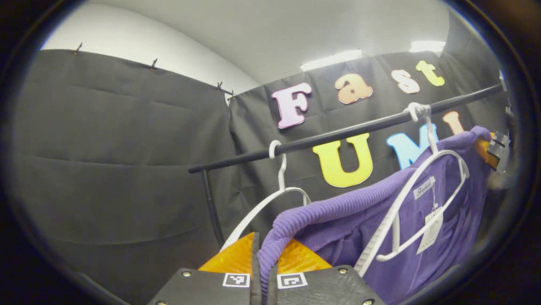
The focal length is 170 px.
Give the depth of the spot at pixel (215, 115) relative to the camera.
Looks like 1330 millimeters.
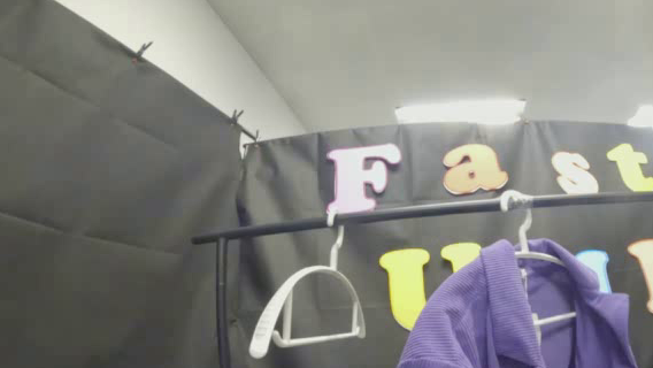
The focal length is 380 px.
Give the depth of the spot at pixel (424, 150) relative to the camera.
Looks like 1570 millimeters.
